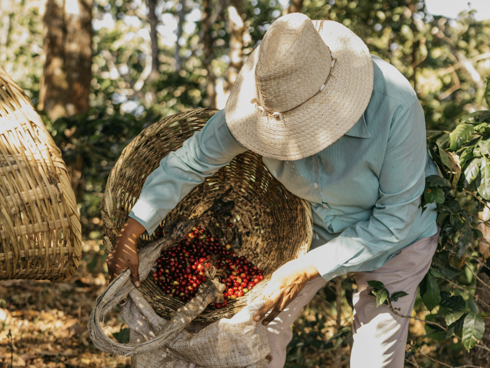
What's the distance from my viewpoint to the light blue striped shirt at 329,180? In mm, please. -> About 1443 mm.
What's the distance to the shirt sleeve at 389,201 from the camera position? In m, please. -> 1.382 m from the camera.
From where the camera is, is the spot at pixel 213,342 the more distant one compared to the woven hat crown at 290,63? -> Yep
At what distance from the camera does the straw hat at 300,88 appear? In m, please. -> Looks like 1.261 m.
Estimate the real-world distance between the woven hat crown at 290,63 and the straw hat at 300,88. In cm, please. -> 6.0 cm or so.
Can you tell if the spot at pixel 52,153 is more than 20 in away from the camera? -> Yep
